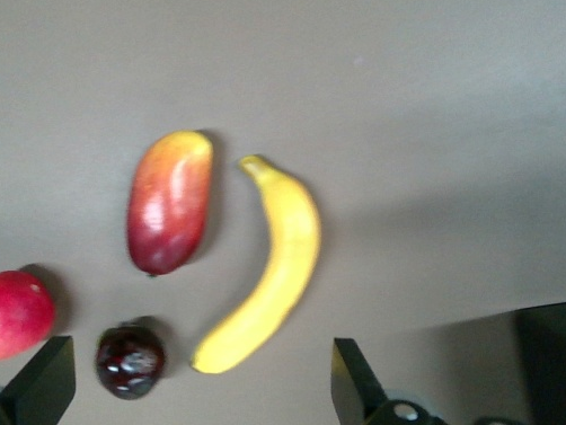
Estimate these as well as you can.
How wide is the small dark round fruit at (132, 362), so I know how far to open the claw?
about 5.7 cm

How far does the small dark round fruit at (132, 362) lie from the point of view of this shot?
about 36.2 cm

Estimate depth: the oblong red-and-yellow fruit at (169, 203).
about 33.6 cm

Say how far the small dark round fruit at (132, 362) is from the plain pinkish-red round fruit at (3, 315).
about 11.6 cm

